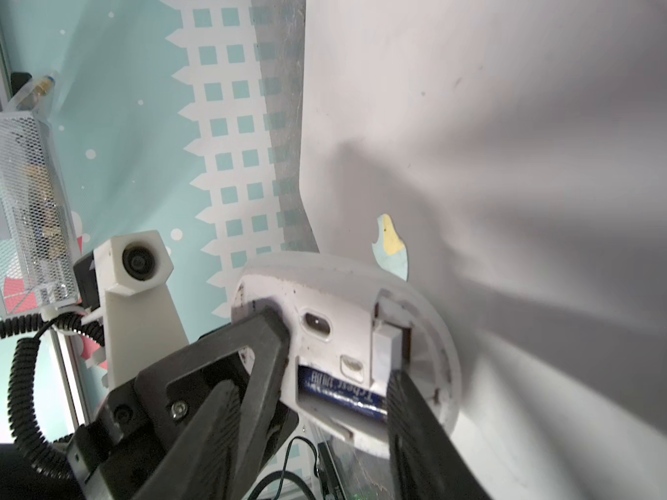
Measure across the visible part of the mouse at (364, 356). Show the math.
Actual size ≈ 9.1 cm
Edges: (240, 277), (457, 415)
Size in the image = sqrt((457 - 240)^2 + (415 - 277)^2) = 257 px
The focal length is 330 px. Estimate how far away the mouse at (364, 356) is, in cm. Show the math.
Depth = focal length * actual size / size in the image = 330 * 9.1 / 257 = 11.7 cm
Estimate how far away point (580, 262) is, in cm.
6.5
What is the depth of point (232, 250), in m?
0.640
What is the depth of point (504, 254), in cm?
8.3
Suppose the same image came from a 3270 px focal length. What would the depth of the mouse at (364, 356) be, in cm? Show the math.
Depth = focal length * actual size / size in the image = 3270 * 9.1 / 257 = 115.8 cm
